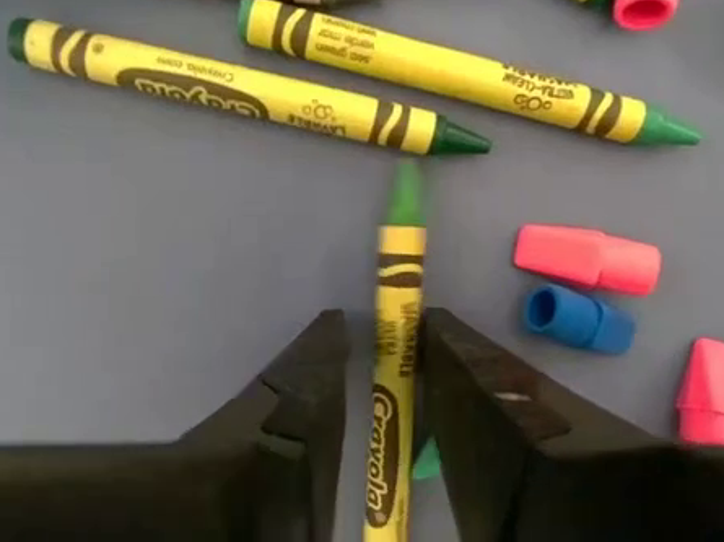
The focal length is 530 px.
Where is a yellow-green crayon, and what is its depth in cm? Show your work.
Pixel: (157, 70)
Edges: (9, 37), (489, 148)
Size in pixels = sqrt((489 - 9)**2 + (148 - 37)**2) = 493 px
Real size ~ 9.1 cm
Distance from the camera = focal length * real size / size in pixels = 530 * 9.1 / 493 = 9.8 cm
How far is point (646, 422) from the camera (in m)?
0.11
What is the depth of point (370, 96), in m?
0.10
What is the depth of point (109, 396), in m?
0.11
